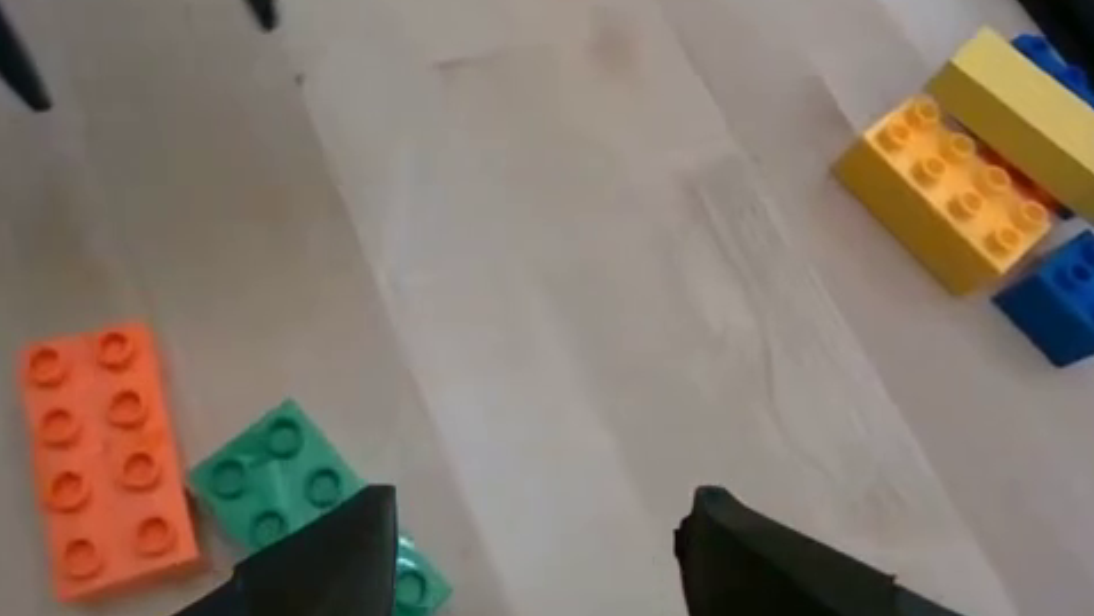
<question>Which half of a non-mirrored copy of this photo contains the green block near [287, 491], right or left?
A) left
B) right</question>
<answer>A) left</answer>
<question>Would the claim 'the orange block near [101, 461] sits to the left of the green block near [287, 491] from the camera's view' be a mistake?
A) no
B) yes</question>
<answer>A) no</answer>
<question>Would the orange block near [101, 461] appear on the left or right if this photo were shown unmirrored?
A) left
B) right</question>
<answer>A) left</answer>
